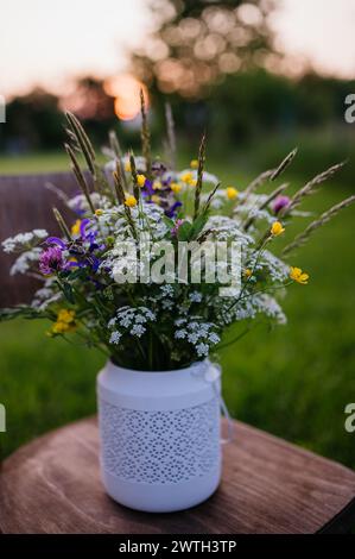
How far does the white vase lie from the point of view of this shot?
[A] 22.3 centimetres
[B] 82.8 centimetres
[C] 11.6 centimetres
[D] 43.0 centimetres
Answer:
[B] 82.8 centimetres
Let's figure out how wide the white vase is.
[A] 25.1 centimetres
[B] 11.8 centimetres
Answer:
[B] 11.8 centimetres
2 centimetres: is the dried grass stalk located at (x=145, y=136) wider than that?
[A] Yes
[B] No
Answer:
[B] No
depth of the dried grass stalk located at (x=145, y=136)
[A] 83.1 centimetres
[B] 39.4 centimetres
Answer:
[A] 83.1 centimetres
